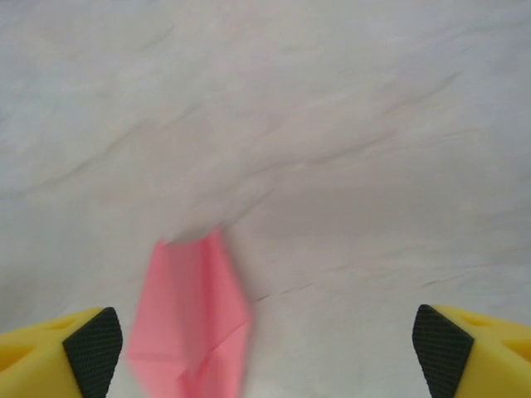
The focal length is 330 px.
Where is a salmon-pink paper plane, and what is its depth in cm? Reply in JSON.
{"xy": [187, 344], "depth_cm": 28.0}
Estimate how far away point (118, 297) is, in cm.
30.5
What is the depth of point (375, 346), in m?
0.257
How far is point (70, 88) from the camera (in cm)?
41.5
